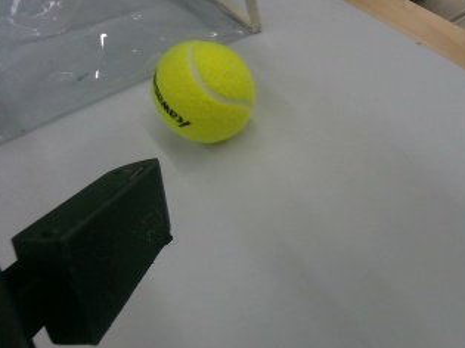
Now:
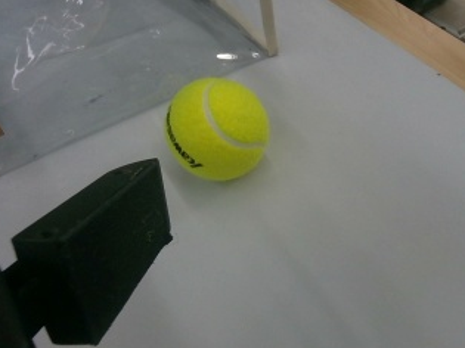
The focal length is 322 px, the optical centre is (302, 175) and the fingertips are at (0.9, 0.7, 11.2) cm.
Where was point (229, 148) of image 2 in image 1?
[216, 104]
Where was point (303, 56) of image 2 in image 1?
[286, 32]
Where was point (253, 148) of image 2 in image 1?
[239, 105]
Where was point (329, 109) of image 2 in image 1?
[315, 79]
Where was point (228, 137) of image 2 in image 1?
[214, 93]
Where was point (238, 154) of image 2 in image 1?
[225, 110]
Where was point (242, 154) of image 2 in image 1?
[229, 110]
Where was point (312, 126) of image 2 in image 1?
[298, 93]
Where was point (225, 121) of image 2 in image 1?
[210, 77]
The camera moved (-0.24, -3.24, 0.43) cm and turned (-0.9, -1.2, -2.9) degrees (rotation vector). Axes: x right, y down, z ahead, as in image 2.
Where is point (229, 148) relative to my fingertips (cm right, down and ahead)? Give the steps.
Same point in image 1: (216, 104)
Lens distortion: small
Corrected for the turn = (216, 104) rotated by (0.9, 1.2, 2.9) degrees = (227, 95)
Parallax in y = 95 - 148 = -53 px
Pixels from centre = 95 - 175 = -80 px
Depth = (focal length × move down - pixels from centre × move ahead) / parallax = (322 × (-3.24) - (-80) × 0.43) / (-53) = (-1043.28 - (-34.4)) / (-53) = -1008.88 / (-53) = 19.0 cm
Right of the camera = (x - centre x) × depth / focal length = (229 - 302) × 19.0 / 322 = -4.3 cm
Down from the camera = (y - centre y) × depth / focal length = (148 - 175) × 19.0 / 322 = -1.6 cm
Offset = (right, down, depth) - fingertips = (-4.3, -1.6, 19.0) - (0.9, 0.7, 11.2) = (-5.2, -2.3, 7.8) cm
Between the fingers? no
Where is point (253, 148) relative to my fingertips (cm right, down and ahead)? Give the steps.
Same point in image 1: (239, 105)
Lens distortion: small
Corrected for the turn = (239, 105) rotated by (0.9, 1.2, 2.9) degrees = (250, 97)
Parallax in y = 97 - 148 = -51 px
Pixels from centre = 97 - 175 = -78 px
Depth = (focal length × move down - pixels from centre × move ahead) / parallax = (322 × (-3.24) - (-78) × 0.43) / (-51) = (-1043.28 - (-33.54)) / (-51) = -1009.74 / (-51) = 19.8 cm
Right of the camera = (x - centre x) × depth / focal length = (253 - 302) × 19.8 / 322 = -3.0 cm
Down from the camera = (y - centre y) × depth / focal length = (148 - 175) × 19.8 / 322 = -1.7 cm
Offset = (right, down, depth) - fingertips = (-3.0, -1.7, 19.8) - (0.9, 0.7, 11.2) = (-3.9, -2.4, 8.6) cm
Between the fingers? no
